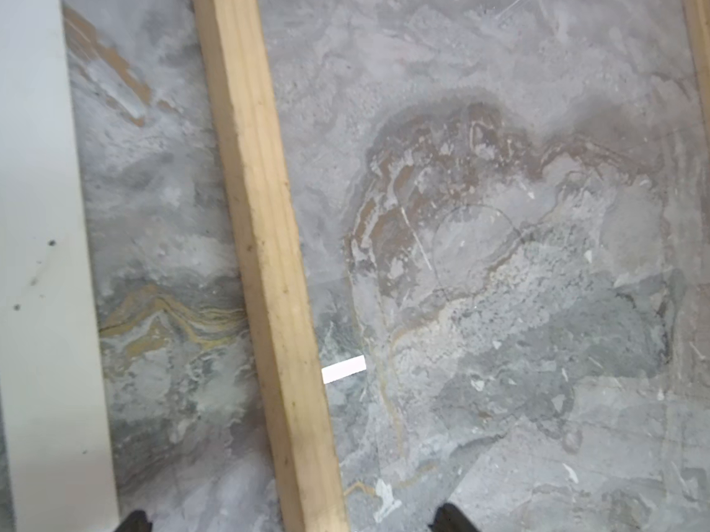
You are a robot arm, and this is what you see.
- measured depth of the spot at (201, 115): 5 inches
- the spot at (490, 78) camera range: 8 inches
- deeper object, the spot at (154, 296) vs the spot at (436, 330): The spot at (436, 330)
